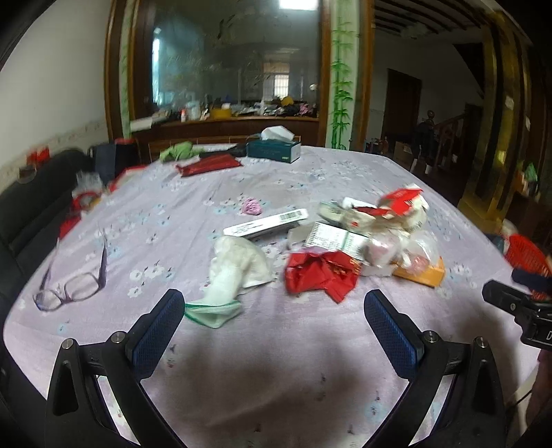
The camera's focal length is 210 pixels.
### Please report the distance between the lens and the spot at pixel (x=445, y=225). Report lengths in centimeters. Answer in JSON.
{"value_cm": 33.9}

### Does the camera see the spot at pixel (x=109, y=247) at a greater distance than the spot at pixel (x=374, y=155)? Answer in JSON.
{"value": false}

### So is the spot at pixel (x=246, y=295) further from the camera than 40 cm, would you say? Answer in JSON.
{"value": false}

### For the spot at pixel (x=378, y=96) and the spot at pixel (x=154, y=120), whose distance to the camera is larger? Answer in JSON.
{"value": "spot at pixel (x=378, y=96)"}

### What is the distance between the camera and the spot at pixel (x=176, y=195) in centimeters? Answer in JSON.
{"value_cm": 40.4}

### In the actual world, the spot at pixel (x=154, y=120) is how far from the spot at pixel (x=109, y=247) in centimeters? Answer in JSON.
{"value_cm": 112.8}

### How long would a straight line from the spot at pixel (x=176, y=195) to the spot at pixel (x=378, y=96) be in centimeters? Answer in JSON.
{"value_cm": 498.1}

